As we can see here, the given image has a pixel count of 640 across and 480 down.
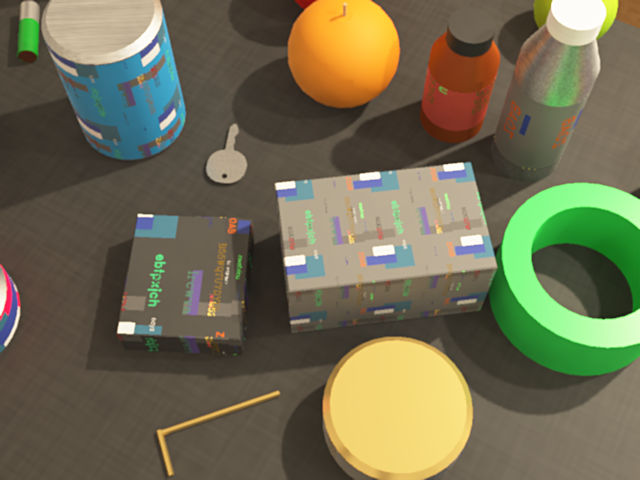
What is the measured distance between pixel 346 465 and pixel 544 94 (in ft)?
0.812

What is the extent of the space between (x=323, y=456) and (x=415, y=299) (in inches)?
4.26

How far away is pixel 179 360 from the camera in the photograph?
0.527m

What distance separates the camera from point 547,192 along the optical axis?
20.83 inches

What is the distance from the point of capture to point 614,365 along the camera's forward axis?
20.15 inches

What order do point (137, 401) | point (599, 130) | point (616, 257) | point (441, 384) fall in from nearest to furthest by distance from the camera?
point (441, 384) → point (137, 401) → point (616, 257) → point (599, 130)

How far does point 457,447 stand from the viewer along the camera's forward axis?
0.468m

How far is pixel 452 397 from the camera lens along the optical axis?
480mm

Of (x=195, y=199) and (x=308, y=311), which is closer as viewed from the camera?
(x=308, y=311)

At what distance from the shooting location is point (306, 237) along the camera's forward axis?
49.8cm

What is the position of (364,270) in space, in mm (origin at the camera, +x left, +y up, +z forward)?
(-26, -18, 487)

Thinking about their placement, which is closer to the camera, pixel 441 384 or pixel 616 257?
pixel 441 384

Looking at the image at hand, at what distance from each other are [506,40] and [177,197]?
27.9 centimetres

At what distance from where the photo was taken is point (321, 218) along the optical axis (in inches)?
19.83

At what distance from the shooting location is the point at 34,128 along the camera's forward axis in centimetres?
61.2

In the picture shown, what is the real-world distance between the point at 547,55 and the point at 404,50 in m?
0.171

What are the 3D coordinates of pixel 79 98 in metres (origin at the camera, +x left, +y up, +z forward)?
(0.154, 0.090, 0.542)
